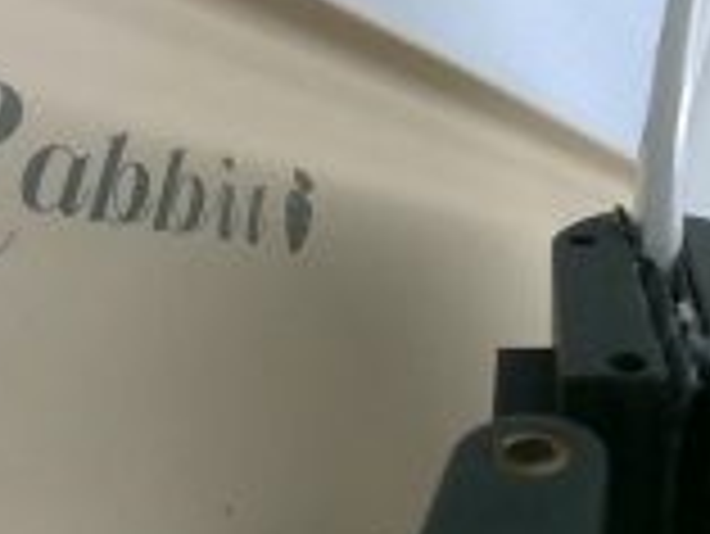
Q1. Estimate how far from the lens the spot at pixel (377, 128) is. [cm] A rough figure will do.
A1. 26 centimetres

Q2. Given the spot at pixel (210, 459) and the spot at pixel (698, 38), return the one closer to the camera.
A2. the spot at pixel (698, 38)

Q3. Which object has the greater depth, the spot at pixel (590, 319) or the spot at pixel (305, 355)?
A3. the spot at pixel (305, 355)

